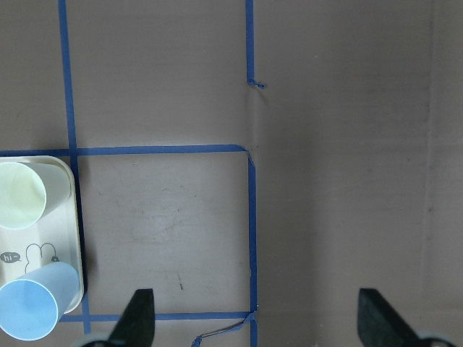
Vertical fingertip aim correction toward the cup at (36,299) (wrist cam)	down
the cup at (36,299) offset from the jaw tips along pointing direction (millimetres)	274
the cup at (36,299) lateral side vs the fingertips	left
